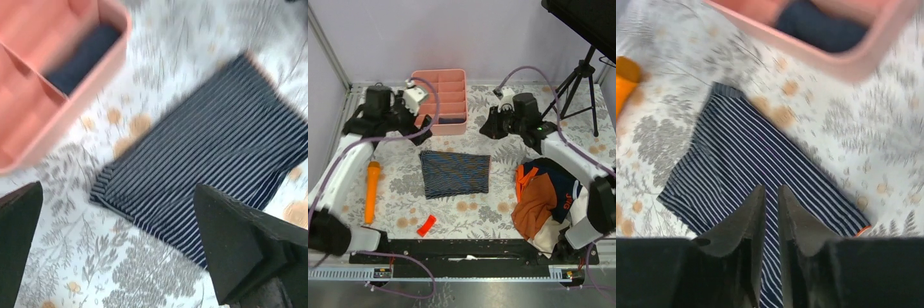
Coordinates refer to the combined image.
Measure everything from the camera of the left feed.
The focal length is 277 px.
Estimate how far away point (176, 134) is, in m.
0.372
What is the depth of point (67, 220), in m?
0.374
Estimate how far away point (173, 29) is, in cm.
39.0
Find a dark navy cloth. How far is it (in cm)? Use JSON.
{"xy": [81, 59], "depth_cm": 33.7}
